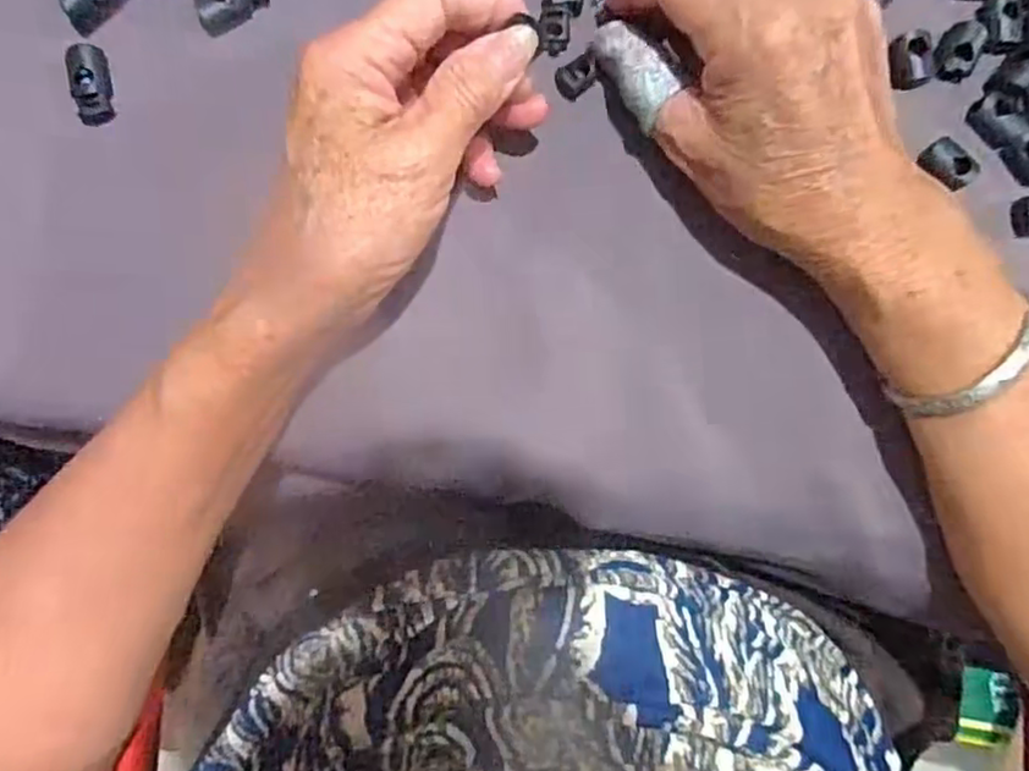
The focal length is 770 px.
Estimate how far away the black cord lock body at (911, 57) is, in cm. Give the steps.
Opposite edges: (911, 33), (911, 90)
Physical size ≈ 2.3 cm
Apparent size = 90 - 33 = 57 px
Distance from the camera = focal length * physical size / apparent size = 770 * 2.3 / 57 = 31.1 cm
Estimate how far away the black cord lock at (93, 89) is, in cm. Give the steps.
Opposite edges: (83, 42), (98, 127)
Physical size ≈ 3.4 cm
Apparent size = sqrt((98 - 83)^2 + (127 - 42)^2) = 86 px
Distance from the camera = focal length * physical size / apparent size = 770 * 3.4 / 86 = 30.4 cm
